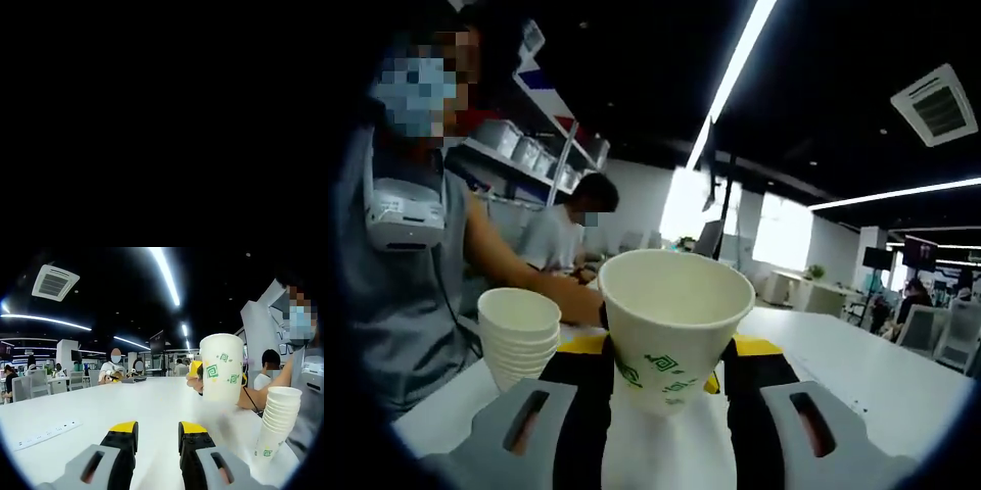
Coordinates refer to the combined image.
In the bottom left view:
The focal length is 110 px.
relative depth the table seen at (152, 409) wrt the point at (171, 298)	-199 cm
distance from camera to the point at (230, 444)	16 cm
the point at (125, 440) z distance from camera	7 cm
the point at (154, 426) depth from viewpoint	29 cm
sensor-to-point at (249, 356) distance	221 cm
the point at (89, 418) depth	29 cm
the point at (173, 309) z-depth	304 cm
